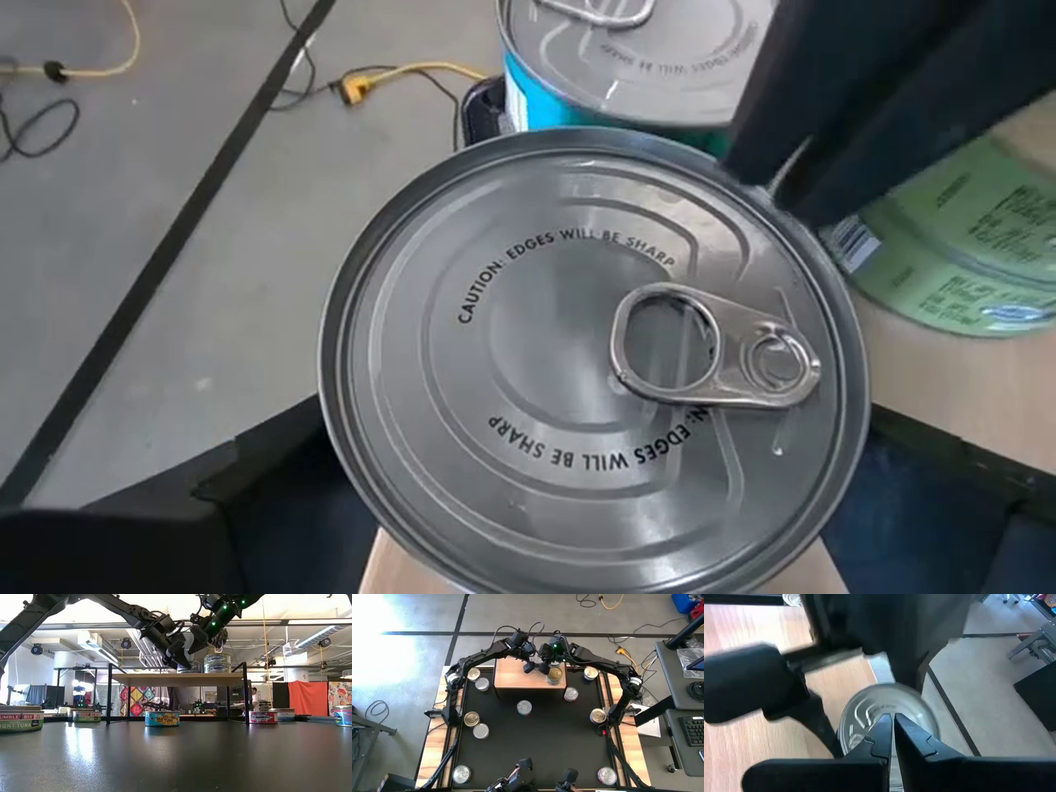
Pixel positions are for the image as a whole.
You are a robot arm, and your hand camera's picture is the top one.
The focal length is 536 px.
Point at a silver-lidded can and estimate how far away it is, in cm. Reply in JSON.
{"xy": [594, 396], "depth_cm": 8.0}
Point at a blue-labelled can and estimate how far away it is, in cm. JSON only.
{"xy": [635, 48], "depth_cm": 12.4}
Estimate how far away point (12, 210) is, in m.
1.494
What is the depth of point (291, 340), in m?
1.280
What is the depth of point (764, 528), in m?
0.073
